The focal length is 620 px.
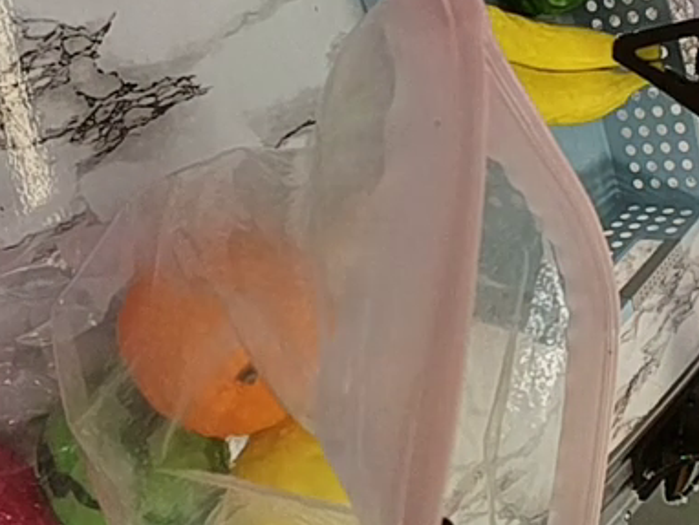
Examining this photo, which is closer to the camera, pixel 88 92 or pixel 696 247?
pixel 88 92

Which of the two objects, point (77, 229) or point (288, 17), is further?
point (288, 17)

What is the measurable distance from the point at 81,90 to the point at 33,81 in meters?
0.022

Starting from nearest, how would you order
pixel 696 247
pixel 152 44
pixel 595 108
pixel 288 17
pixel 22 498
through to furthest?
pixel 22 498 → pixel 152 44 → pixel 288 17 → pixel 595 108 → pixel 696 247

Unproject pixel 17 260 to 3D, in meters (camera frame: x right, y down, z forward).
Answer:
(-0.144, 0.001, 0.243)

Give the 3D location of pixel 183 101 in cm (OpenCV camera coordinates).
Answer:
(-7.9, -7.5, 27.9)

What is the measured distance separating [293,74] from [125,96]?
90mm

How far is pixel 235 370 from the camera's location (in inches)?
8.03

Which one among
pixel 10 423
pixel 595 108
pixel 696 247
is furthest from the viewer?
pixel 696 247

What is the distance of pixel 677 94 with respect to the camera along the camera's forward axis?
345 millimetres

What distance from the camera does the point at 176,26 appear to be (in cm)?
27.2

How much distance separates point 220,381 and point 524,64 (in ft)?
0.875

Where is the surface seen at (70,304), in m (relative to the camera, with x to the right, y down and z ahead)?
(-0.124, 0.020, 0.256)

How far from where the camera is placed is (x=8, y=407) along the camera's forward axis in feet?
0.800

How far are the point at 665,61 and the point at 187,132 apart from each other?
0.326 m

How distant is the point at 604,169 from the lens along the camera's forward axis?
1.518 ft

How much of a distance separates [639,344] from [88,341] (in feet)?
1.531

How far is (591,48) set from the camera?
0.370 meters

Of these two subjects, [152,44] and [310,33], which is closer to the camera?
[152,44]

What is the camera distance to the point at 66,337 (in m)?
0.255

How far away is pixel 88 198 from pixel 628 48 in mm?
336

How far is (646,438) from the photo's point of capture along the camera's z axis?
53.9 cm

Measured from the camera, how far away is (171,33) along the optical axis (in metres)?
0.271
